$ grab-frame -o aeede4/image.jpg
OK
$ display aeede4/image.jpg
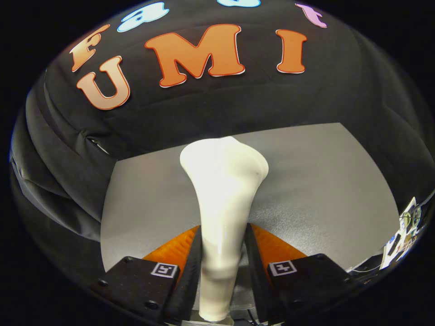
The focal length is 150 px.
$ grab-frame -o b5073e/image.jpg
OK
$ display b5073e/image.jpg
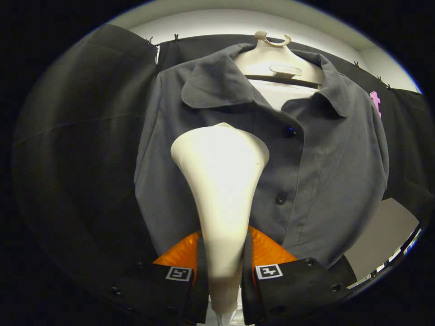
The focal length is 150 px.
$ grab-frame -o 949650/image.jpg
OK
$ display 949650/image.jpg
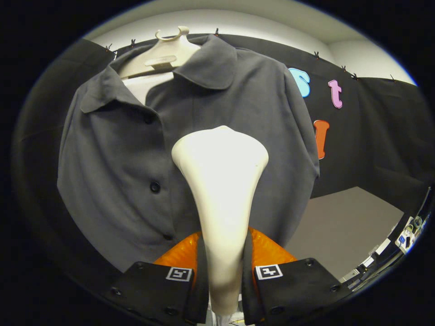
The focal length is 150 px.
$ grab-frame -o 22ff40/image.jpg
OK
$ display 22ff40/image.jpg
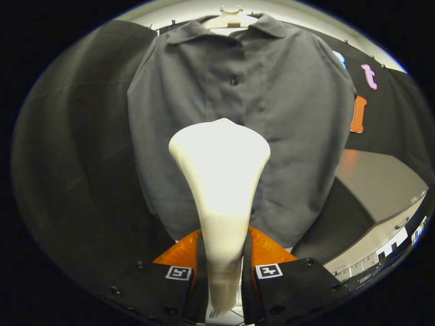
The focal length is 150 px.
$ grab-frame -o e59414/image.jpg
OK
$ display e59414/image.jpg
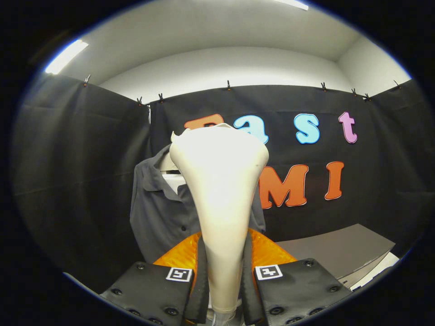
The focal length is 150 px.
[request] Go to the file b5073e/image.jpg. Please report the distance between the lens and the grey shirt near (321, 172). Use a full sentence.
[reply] Along the camera's viewing axis, the grey shirt near (321, 172) is 169 mm out.
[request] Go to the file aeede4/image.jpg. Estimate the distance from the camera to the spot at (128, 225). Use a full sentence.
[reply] The scene depth at the spot at (128, 225) is 177 mm.
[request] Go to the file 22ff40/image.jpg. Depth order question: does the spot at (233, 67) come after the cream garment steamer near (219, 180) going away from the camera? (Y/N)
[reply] Y.
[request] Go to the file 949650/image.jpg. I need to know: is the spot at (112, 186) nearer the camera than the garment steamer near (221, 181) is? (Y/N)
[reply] N.
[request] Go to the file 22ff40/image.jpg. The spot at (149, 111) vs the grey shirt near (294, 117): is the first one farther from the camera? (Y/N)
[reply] Y.
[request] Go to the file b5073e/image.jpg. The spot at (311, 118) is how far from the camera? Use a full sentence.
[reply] The z-distance from the camera to the spot at (311, 118) is 157 mm.
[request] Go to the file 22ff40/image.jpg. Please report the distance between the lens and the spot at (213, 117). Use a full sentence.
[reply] The camera is separated from the spot at (213, 117) by 267 mm.
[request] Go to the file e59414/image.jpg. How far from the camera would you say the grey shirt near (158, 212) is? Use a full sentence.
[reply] The distance from the camera to the grey shirt near (158, 212) is 429 mm.
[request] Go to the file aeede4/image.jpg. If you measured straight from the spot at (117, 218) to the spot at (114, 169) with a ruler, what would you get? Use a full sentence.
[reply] The spot at (117, 218) and the spot at (114, 169) are 139 mm apart.
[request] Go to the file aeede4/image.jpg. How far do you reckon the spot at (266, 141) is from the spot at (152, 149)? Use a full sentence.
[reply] The spot at (266, 141) and the spot at (152, 149) sit about 792 mm from each other.
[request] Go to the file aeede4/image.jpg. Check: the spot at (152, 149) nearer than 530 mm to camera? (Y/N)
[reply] N.
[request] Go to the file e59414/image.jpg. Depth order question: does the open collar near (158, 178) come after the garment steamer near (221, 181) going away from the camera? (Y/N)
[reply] Y.
